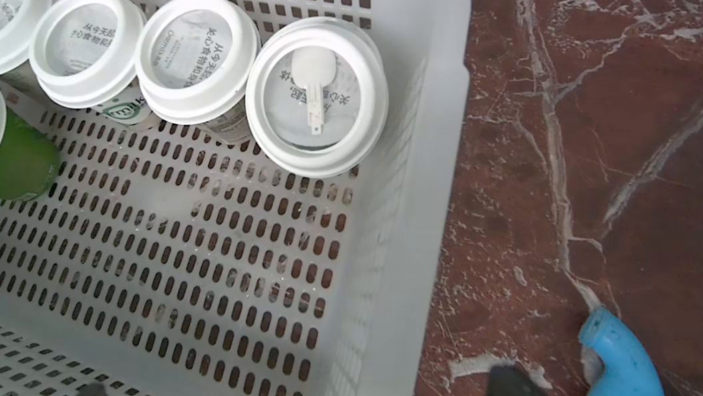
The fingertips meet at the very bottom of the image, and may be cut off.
How far forward, along the gripper's axis, is the basket at (222, 285) from the tips of the jaws?
(1) 5.7 inches (2) 8.8 inches (3) 3.7 inches (4) 2.4 inches
1
Could you tell me how far to the left or right the basket at (222, 285) is from the fingers?
(1) right by 1.9 inches (2) left by 1.9 inches
2
